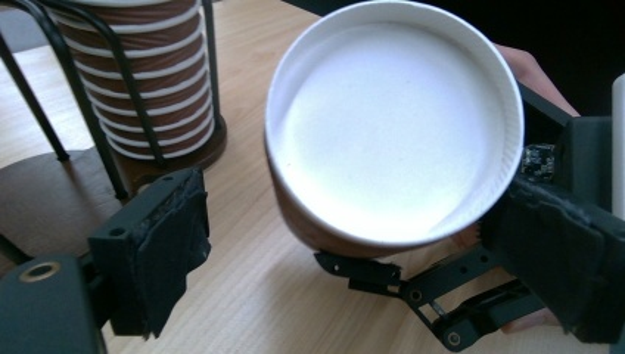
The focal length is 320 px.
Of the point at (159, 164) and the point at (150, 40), the point at (150, 40) is higher.
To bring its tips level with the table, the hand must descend 115 mm.
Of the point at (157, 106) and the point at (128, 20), the point at (157, 106) is lower.
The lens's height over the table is 200 mm.
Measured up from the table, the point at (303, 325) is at 0 mm.
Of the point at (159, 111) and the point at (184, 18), the point at (159, 111) is lower.
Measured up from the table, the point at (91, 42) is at 110 mm.
